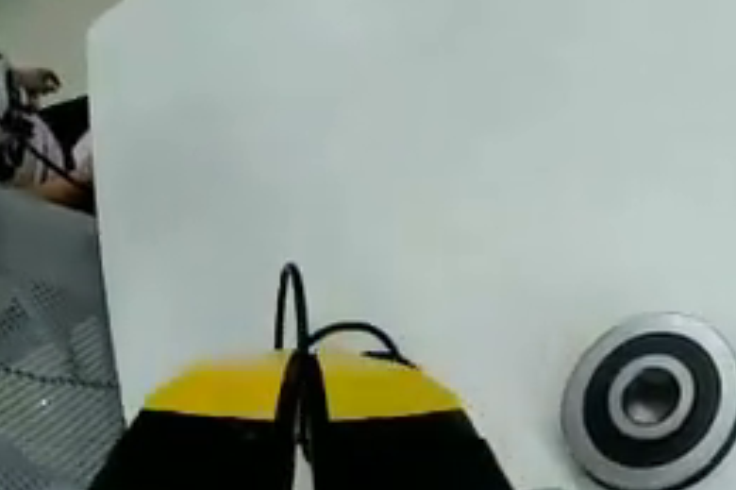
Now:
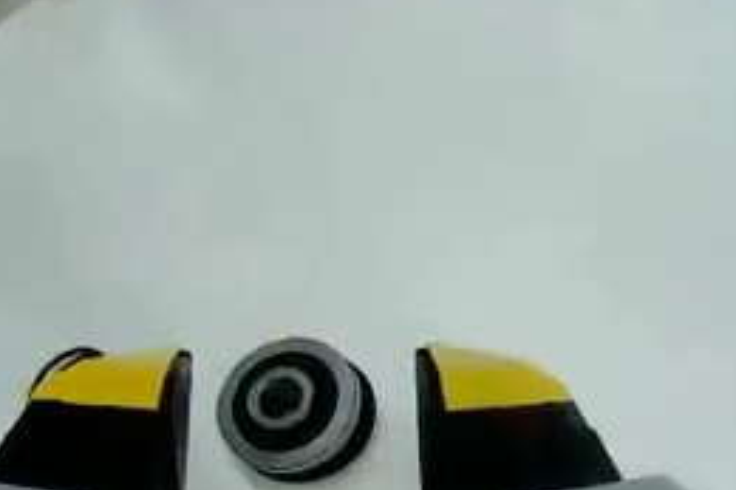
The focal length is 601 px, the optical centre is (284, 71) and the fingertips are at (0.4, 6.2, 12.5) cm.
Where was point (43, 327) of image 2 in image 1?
[249, 272]
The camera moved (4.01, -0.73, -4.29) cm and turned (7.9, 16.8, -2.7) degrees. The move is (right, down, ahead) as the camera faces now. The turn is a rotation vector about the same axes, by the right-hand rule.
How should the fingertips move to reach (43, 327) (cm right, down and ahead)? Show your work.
Match in image 1: (249, 272)
Lens distortion: too large to triangulate
Estimated depth ≈ 22.4 cm
Right of the camera ≈ -10.2 cm
Down from the camera ≈ 10.9 cm
Offset = (right, down, depth) − fingertips = (-10.2, 10.9, 22.4) − (0.4, 6.2, 12.5) = (-10.6, 4.7, 9.9) cm
If I closed now, would that point be between the fingertips? no
